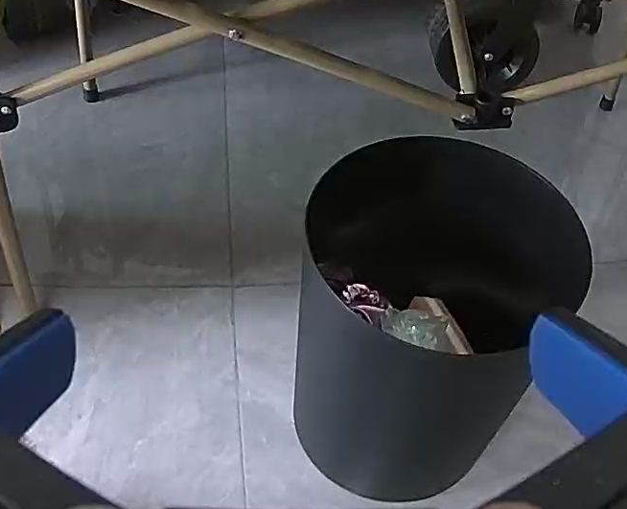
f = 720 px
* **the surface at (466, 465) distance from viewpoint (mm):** 633
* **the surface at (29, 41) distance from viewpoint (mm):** 1099
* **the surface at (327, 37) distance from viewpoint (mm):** 1179
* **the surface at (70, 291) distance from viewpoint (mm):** 793
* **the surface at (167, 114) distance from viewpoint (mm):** 1013
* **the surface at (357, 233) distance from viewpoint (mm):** 659
